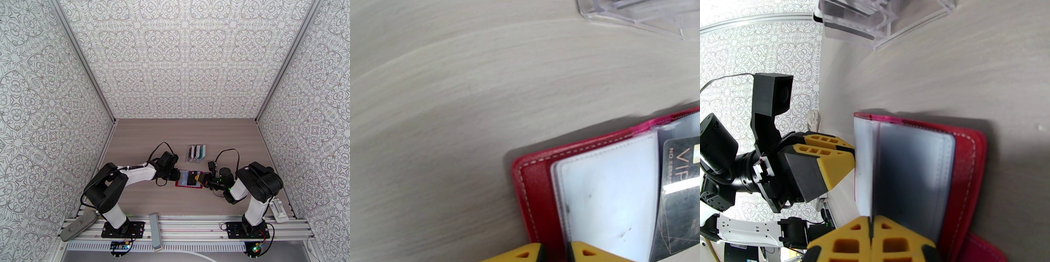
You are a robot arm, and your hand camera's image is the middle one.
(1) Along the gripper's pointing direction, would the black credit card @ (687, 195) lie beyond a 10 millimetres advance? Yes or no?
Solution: yes
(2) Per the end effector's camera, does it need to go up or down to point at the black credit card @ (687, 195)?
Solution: up
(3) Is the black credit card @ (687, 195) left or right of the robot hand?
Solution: right
